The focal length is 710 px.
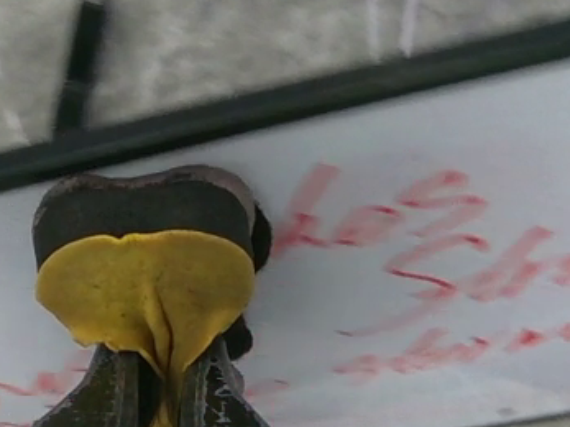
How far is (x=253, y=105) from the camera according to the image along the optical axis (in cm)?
11.7

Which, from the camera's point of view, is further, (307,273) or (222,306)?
(307,273)

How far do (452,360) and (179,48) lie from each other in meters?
0.194

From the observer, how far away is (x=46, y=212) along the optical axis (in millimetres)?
116

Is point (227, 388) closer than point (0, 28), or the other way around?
point (227, 388)

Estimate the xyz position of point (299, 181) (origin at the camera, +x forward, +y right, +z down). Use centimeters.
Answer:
(12.9, 0.2, -0.6)

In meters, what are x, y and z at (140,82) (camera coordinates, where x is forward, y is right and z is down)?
(0.322, -0.066, -0.059)

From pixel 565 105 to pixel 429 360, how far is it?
10.9cm

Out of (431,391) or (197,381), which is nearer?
(197,381)

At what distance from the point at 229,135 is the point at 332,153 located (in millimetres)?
18

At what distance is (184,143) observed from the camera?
11.7cm

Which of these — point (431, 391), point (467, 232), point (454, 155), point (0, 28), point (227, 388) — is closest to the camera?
point (227, 388)

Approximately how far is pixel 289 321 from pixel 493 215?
0.185 ft

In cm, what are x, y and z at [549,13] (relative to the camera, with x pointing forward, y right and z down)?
(40.3, 14.0, -10.6)

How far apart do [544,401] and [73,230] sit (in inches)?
7.79

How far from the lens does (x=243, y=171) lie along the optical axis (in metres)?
0.125

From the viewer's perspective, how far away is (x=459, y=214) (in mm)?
144

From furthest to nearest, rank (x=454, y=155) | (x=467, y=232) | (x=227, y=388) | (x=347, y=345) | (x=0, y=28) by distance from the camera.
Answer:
(x=0, y=28) → (x=347, y=345) → (x=467, y=232) → (x=454, y=155) → (x=227, y=388)

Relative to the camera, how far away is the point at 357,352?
19.8 cm

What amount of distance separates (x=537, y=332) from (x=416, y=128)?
105 millimetres

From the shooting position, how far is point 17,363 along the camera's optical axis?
0.174 m

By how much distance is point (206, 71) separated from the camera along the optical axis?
333 millimetres

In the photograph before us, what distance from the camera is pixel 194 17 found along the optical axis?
1.100 feet
